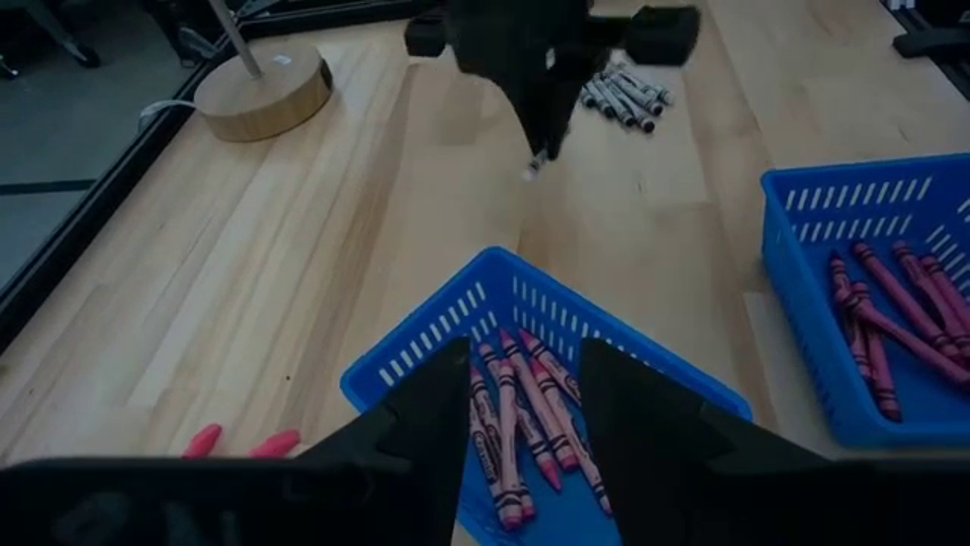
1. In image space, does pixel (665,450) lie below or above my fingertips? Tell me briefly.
In the picture, pixel (665,450) is below the fingertips.
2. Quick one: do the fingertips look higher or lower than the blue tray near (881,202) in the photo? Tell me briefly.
In the photo, the fingertips appear lower than the blue tray near (881,202).
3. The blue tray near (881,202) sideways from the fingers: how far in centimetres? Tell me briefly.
For the blue tray near (881,202): 21.7 cm right.
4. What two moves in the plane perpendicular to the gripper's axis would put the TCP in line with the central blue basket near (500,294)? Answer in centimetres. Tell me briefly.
The gripper should go 0.3 cm left and 5.3 cm down.
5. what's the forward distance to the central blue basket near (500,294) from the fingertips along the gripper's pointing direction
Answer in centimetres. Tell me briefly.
Around 17.2 cm to go.
